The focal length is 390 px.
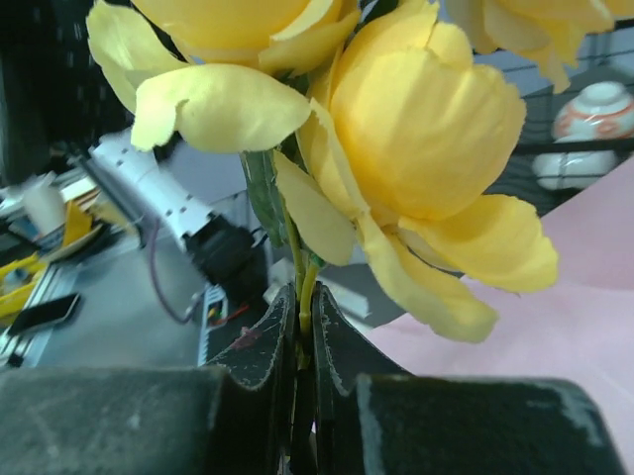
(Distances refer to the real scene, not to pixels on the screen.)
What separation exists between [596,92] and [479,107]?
630 mm

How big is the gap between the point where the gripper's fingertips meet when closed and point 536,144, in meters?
0.367

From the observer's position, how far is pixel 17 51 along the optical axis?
19.7 cm

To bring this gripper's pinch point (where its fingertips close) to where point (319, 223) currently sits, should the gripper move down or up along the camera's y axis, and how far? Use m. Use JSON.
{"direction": "up", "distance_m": 0.024}

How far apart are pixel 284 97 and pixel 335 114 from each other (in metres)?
0.012

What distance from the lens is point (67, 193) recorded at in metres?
0.962

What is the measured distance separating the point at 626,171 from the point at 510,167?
0.242 meters

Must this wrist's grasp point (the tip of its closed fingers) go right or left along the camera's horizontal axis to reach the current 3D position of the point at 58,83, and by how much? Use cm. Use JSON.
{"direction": "left", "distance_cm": 13.7}

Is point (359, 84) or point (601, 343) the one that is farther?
point (601, 343)

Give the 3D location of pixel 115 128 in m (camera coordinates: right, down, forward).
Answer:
(-0.120, -0.067, 0.229)

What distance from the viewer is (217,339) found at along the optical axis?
588 millimetres

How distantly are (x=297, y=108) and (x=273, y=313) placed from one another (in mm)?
57

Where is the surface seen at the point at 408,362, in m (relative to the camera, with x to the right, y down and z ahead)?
(0.104, 0.139, 0.441)

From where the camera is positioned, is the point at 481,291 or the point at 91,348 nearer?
the point at 481,291

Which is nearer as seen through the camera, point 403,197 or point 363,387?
point 363,387

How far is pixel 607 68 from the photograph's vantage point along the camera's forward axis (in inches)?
29.50

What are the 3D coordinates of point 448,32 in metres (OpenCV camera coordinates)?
(0.027, -0.043, 0.079)

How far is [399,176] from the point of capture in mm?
86

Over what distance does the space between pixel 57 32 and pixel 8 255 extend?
3535 millimetres

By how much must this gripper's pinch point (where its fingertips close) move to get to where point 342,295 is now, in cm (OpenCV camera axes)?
(4.1, 6.0, 41.9)

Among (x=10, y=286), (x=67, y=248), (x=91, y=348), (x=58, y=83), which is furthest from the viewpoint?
(x=10, y=286)

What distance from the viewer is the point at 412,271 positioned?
0.091 metres

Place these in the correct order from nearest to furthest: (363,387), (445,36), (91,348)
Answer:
(363,387) → (445,36) → (91,348)

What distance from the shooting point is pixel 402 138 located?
0.266 feet

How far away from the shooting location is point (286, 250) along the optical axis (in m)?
0.676

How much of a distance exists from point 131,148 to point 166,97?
53.2cm

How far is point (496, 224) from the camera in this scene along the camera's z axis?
0.097 meters
